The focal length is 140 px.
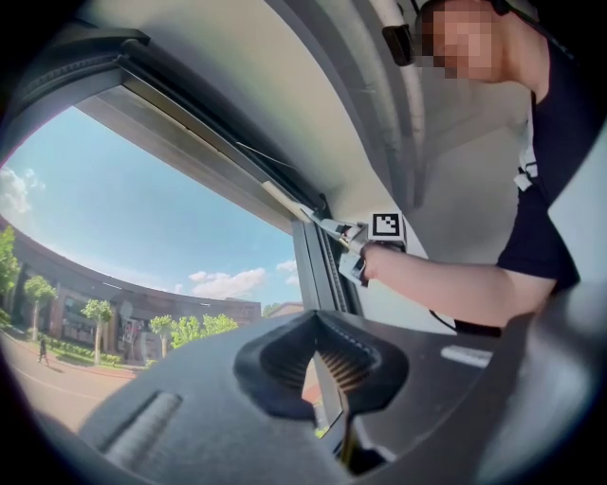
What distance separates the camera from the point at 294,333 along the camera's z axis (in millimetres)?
78

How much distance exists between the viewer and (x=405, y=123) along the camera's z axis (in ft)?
1.74

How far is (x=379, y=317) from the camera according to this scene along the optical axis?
1.222 ft

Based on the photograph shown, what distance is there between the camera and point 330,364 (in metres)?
0.09

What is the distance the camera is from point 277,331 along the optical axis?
7.1 cm

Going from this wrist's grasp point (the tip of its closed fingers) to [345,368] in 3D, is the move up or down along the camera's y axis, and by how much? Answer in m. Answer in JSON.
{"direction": "down", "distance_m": 0.025}

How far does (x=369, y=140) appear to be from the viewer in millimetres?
623

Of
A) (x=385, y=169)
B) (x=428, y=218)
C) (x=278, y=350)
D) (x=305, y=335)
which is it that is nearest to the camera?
(x=278, y=350)

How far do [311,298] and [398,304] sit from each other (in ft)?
0.90

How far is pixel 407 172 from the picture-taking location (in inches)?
32.93

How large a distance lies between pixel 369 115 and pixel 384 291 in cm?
75.4

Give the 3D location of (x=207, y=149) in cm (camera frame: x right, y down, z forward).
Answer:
(-29.6, -27.3, 31.8)

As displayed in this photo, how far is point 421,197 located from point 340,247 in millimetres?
1159

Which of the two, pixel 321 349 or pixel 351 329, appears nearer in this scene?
pixel 351 329

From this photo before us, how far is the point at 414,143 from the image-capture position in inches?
25.03

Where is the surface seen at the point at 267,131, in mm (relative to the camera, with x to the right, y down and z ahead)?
(-132, -359, 379)

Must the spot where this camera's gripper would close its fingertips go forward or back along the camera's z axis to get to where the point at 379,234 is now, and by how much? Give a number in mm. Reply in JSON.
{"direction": "forward", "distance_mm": 151}

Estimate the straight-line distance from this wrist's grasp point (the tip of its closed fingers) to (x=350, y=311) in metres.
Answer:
0.35

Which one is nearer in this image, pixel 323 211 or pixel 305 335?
pixel 305 335

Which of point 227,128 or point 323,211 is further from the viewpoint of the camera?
point 323,211

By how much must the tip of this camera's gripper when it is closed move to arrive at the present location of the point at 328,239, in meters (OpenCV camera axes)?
(0.063, -0.067, 0.404)

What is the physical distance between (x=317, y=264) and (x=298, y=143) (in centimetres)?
43.0

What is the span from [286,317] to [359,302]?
0.41 meters

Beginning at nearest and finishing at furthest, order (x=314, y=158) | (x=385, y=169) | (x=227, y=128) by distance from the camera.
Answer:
(x=227, y=128) → (x=314, y=158) → (x=385, y=169)

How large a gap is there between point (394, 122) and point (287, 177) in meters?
0.65

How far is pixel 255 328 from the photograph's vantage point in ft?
0.24

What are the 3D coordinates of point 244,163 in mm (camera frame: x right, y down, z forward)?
(-185, -227, 356)
